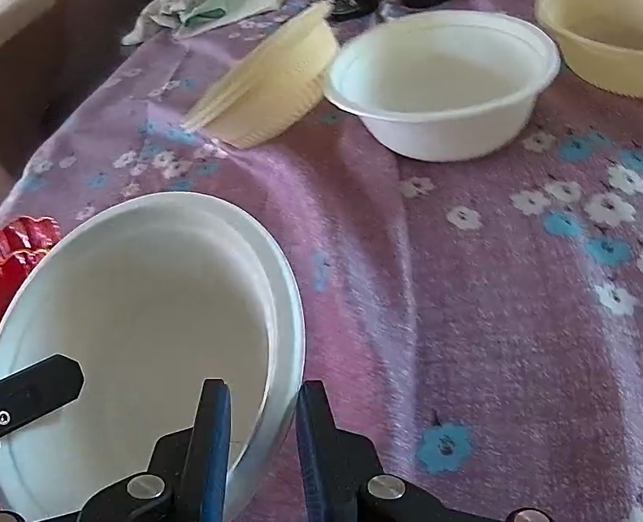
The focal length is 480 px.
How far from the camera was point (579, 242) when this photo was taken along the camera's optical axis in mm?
223

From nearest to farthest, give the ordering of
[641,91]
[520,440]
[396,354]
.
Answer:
[520,440]
[396,354]
[641,91]

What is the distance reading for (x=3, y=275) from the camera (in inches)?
12.89

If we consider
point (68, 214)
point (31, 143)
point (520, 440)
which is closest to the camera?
point (520, 440)

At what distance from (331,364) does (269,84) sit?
179mm

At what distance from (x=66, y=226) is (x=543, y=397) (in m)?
0.395

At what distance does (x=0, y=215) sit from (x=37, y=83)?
1.214 meters

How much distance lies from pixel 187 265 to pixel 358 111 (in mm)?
138

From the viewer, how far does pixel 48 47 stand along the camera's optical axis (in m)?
1.363

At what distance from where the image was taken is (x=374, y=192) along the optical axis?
28.3 centimetres

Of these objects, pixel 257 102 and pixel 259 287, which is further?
pixel 257 102

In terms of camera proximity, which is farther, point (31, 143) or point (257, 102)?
point (31, 143)

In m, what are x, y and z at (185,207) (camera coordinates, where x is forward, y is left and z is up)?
(0.170, 0.049, 0.020)

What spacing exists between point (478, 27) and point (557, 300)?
0.209m

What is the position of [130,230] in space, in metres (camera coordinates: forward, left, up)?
(0.179, 0.075, 0.012)

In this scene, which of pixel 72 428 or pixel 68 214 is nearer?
pixel 72 428

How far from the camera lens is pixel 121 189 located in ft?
1.319

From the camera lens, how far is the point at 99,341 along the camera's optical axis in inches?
7.14

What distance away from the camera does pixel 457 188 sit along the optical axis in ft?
0.905

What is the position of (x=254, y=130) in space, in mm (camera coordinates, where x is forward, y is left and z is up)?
(321, 44, 90)

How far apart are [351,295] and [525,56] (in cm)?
19.9

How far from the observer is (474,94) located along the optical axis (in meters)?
0.315

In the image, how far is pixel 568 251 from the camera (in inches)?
8.72
